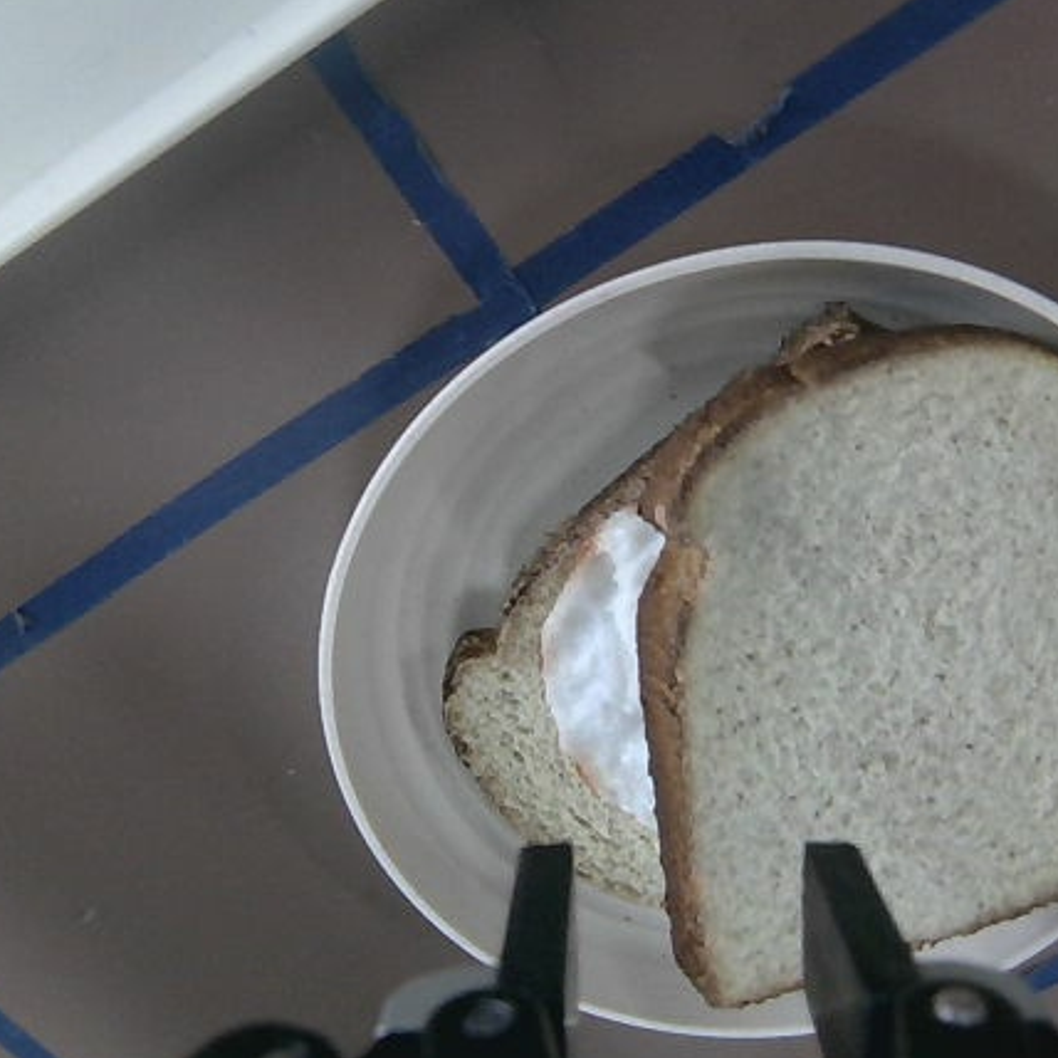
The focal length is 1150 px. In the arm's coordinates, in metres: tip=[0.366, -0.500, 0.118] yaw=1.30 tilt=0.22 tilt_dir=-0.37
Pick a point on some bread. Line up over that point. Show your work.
Bread: pixel (886, 616)
Where the gripper would land: (671, 689)
Offset right in the picture ~ 0.043 m
Offset up in the picture ~ 0.010 m
Picture right, in the arm's axes = (cos(yaw), sin(yaw)) = (cos(1.30), sin(1.30)) = (0.267, 0.964)
Picture up, in the arm's axes = (-sin(yaw), cos(yaw)) = (-0.964, 0.267)
Move = offset right * picture right + offset up * picture up = 0.043 * (0.267, 0.964) + 0.010 * (-0.964, 0.267) = (0.002, 0.044) m
Target = tip + move = (0.366, -0.500) + (0.002, 0.044) = (0.368, -0.456) m
Length of the move = sqrt(0.002**2 + 0.044**2) = 0.044 m
Lined up before moving (within 0.02 m)? 0.044 >= 0.02, so no
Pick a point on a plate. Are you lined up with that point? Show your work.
Plate: pixel (552, 414)
Where the gripper would land: (671, 689)
Offset right in the picture ~ -0.023 m
Offset up in the picture ~ 0.048 m
Picture right, in the arm's axes = (cos(yaw), sin(yaw)) = (cos(1.30), sin(1.30)) = (0.267, 0.964)
Picture up, in the arm's axes = (-sin(yaw), cos(yaw)) = (-0.964, 0.267)
Move = offset right * picture right + offset up * picture up = -0.023 * (0.267, 0.964) + 0.048 * (-0.964, 0.267) = (-0.052, -0.009) m
Target = tip + move = (0.366, -0.500) + (-0.052, -0.009) = (0.314, -0.509) m
Length of the move = sqrt((-0.052)**2 + (-0.009)**2) = 0.053 m
Lined up (within 0.02 m)? 0.053 >= 0.02, so no
